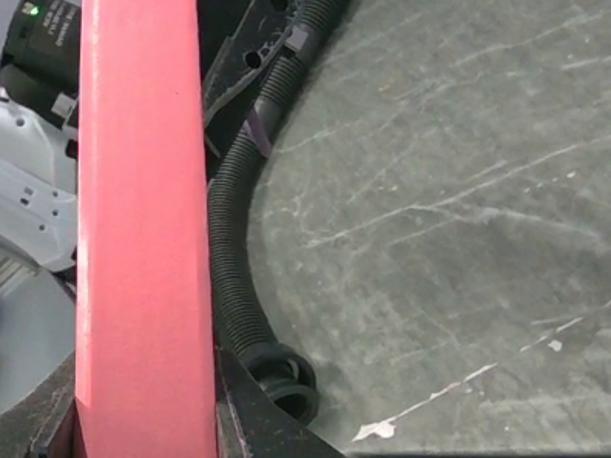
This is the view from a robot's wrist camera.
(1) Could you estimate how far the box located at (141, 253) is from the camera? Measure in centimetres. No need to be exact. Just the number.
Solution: 11
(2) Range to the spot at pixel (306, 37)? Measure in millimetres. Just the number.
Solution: 755
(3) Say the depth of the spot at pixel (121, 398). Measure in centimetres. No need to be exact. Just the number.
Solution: 10
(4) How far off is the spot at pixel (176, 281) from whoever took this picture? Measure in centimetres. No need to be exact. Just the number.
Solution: 11
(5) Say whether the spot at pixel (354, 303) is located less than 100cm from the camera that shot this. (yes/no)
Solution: yes
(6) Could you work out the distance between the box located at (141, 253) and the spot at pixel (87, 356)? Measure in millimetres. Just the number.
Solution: 20
